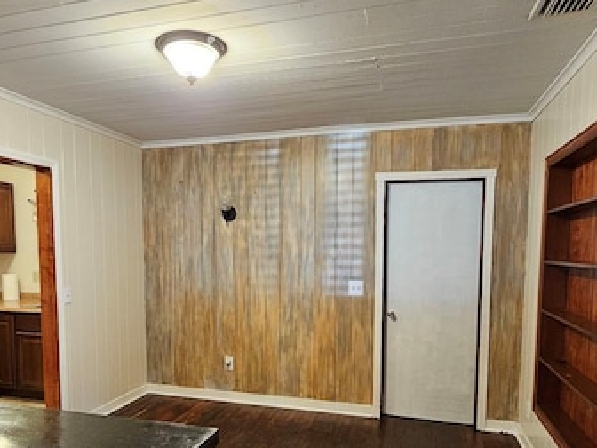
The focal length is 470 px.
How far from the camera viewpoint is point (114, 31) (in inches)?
89.2

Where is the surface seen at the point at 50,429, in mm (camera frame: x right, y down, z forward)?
(-579, 480, 1005)

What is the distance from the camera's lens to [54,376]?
3.26 m

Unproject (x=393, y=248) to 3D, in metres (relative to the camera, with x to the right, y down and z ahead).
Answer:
(0.77, 0.23, 3.94)

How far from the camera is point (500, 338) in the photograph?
144 inches

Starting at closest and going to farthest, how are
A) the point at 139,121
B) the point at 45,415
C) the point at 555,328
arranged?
the point at 45,415 < the point at 555,328 < the point at 139,121

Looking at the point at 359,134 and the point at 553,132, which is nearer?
the point at 553,132

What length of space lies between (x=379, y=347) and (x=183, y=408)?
1808 mm

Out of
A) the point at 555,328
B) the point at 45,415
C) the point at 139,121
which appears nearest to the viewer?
the point at 45,415

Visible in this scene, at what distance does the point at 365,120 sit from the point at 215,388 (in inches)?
106

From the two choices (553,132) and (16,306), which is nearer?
(553,132)

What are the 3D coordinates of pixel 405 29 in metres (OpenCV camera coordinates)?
(0.48, -0.86, 2.35)

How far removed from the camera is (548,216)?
311cm

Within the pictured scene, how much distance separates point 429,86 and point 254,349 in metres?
2.54

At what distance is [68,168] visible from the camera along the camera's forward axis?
355cm

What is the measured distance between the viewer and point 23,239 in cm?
489

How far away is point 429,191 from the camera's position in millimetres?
3918

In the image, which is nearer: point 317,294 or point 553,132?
point 553,132

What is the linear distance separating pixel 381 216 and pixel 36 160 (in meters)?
2.59

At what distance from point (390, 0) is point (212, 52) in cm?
83

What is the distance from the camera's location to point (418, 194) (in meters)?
3.93

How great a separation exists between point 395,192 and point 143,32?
2343 millimetres

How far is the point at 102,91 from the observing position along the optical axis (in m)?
3.08
